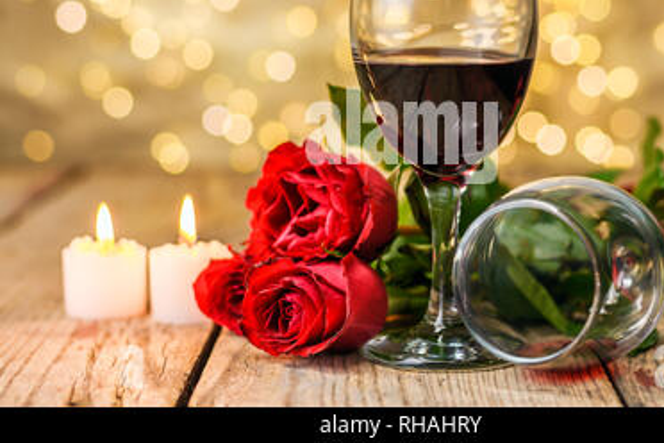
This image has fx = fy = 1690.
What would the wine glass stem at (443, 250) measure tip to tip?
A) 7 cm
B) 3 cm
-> A) 7 cm
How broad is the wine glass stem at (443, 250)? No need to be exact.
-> 1 cm.
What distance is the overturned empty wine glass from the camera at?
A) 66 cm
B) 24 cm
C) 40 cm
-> A) 66 cm
